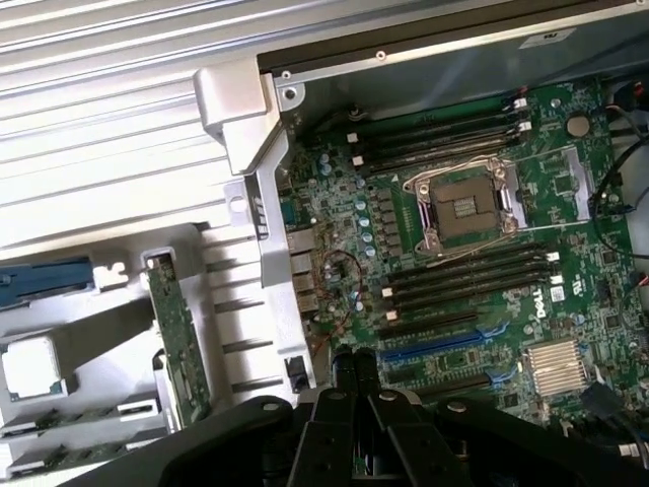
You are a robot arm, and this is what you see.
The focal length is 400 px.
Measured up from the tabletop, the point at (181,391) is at 6 cm.
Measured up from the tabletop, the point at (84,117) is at 0 cm.
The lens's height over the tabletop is 37 cm.
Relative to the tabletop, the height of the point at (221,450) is 28 cm.
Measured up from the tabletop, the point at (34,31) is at 0 cm.
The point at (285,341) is 16 cm above the tabletop.
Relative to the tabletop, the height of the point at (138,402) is 2 cm.
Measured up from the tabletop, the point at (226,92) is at 16 cm.
